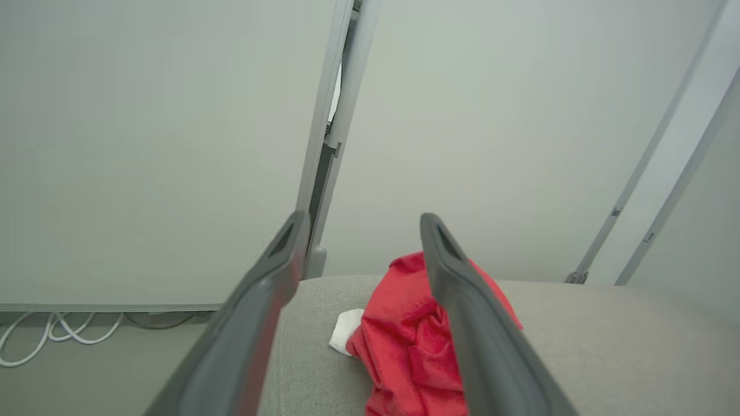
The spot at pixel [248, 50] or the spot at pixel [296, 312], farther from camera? The spot at pixel [248, 50]
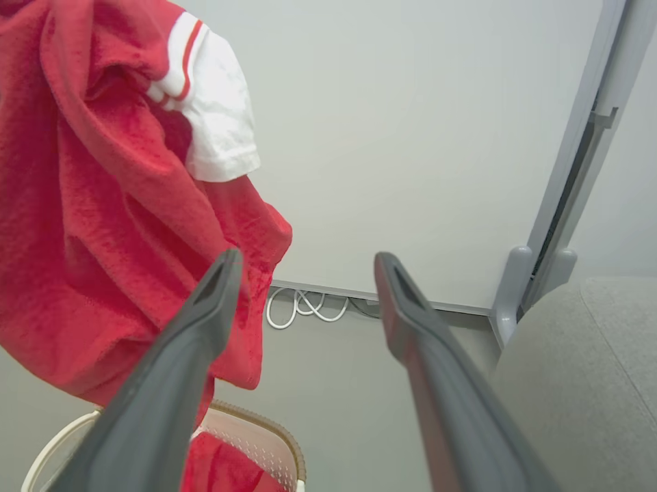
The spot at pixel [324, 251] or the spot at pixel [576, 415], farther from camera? The spot at pixel [324, 251]
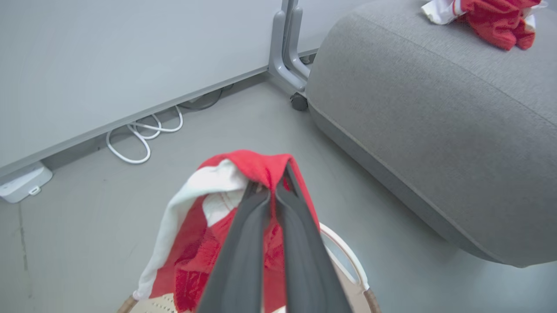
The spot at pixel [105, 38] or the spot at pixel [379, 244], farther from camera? The spot at pixel [379, 244]
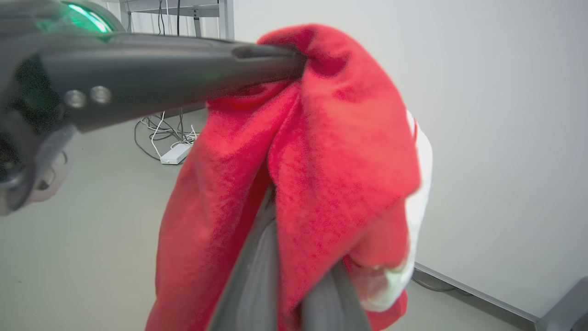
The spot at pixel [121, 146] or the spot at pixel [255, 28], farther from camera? The spot at pixel [121, 146]
